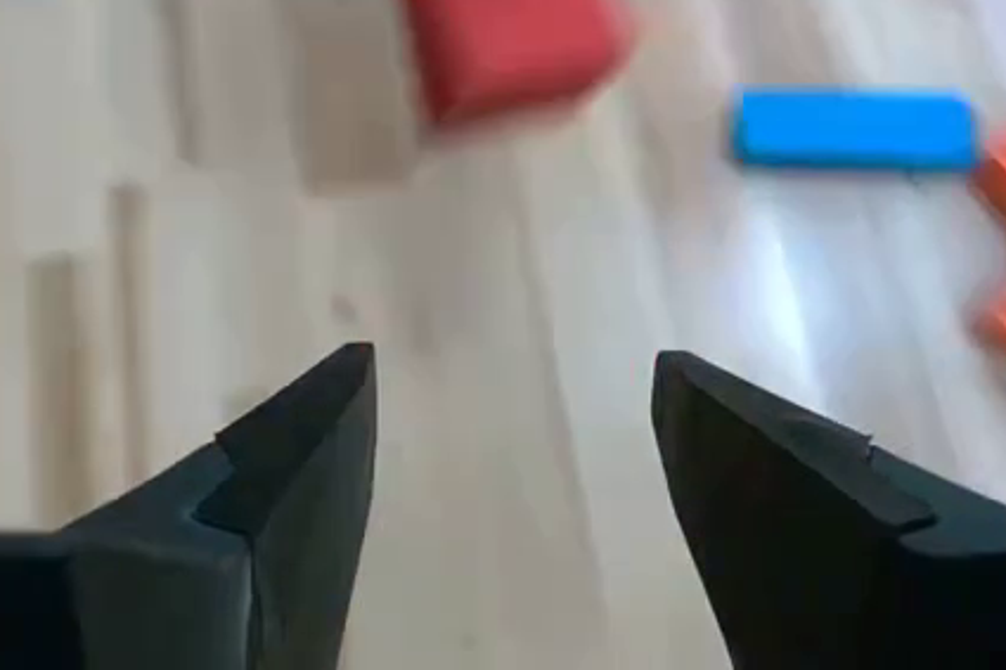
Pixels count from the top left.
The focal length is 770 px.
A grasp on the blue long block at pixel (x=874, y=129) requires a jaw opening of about 2.7cm.
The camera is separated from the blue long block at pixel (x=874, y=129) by 26.3cm.
